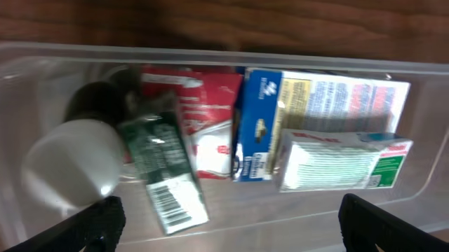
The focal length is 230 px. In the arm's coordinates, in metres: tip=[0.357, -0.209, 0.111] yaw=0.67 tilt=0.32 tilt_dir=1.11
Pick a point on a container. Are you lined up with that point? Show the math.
Container: at (265, 220)
Spot straight below the gripper: (194, 139)
Offset right in the picture ≈ 0.086 m
Offset up in the picture ≈ -0.130 m
Picture right, in the arm's axes = (cos(yaw), sin(yaw)) = (cos(0.67), sin(0.67)) = (0.784, 0.621)
Picture up, in the arm's axes = (-sin(yaw), cos(yaw)) = (-0.621, 0.784)
Move = offset right * picture right + offset up * picture up = 0.086 * (0.784, 0.621) + (-0.130) * (-0.621, 0.784) = (0.148, -0.049) m
Goal = tip + move = (0.357, -0.209) + (0.148, -0.049) = (0.505, -0.258) m
Distance to move = sqrt(0.148^2 + (-0.049)^2) = 0.156 m
Lined up (within 0.02 m)? 0.156 >= 0.02, so no
